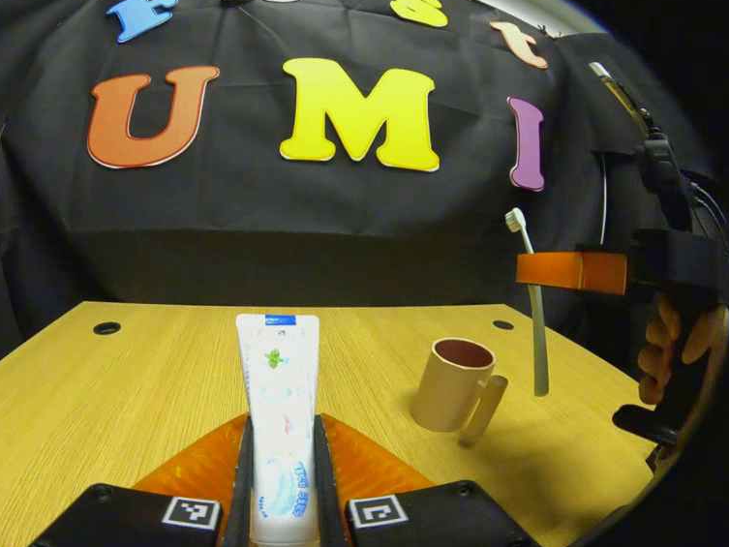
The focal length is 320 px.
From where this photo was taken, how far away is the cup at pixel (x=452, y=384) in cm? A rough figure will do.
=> 28 cm
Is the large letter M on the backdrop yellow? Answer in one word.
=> Yes
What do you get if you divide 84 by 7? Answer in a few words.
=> It is 12.
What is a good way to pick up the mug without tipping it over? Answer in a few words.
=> Grip its handle and lift upright.
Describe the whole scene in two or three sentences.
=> A gripper with orange fingers holds a white tube above a light wooden table, where a beige mug stands. To the right, a hand operates another gripper that is holding a toothbrush. Colorful cut-out letters decorate a black cloth backdrop behind the table.
